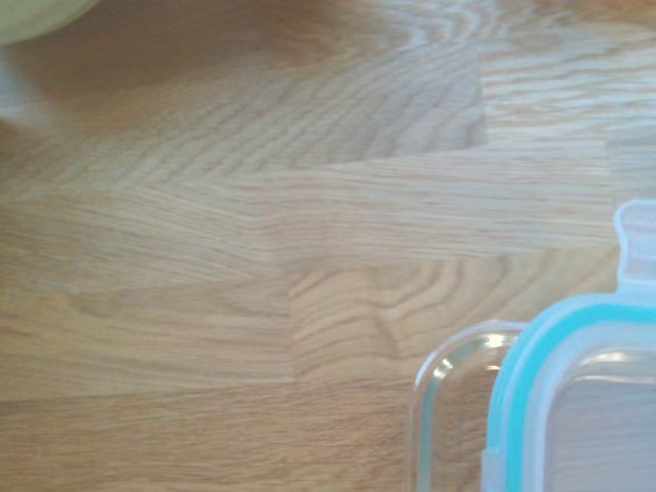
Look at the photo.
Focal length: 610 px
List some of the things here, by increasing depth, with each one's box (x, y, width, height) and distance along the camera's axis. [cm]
clear plastic container lid: [407, 201, 249, 291]; 26.4 cm
clear glass food container: [406, 322, 119, 170]; 27.4 cm

